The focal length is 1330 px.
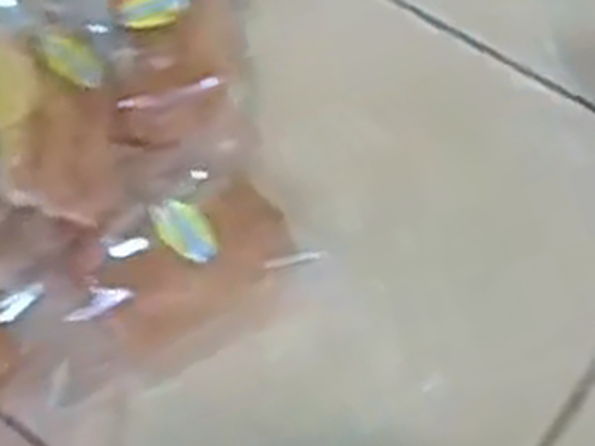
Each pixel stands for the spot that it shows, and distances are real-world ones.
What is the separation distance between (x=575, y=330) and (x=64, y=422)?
319 millimetres

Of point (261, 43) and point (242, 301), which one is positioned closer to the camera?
point (242, 301)

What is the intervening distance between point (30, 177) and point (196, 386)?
16.5 centimetres

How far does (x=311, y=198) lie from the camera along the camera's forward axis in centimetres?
87.5

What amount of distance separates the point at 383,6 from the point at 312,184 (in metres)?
0.163

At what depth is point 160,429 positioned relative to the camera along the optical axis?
2.666 ft

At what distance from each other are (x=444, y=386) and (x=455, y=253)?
0.087 m

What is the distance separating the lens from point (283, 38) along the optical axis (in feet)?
3.094

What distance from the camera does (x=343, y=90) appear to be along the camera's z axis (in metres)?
0.915

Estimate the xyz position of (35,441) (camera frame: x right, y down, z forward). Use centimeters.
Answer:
(-15.9, 13.2, 81.2)

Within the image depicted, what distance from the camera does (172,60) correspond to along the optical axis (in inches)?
35.94

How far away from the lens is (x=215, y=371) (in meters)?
0.823

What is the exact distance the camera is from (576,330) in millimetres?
834

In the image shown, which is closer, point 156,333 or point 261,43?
point 156,333

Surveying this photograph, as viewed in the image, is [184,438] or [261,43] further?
[261,43]

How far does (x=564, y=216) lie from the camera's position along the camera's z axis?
2.838 feet

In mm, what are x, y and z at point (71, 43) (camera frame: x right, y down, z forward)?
(-148, -117, 862)

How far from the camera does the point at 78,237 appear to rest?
835mm

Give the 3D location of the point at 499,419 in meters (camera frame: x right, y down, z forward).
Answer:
(0.120, 0.117, 0.809)

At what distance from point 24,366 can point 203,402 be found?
11.4 cm

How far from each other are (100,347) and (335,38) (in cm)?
28.0
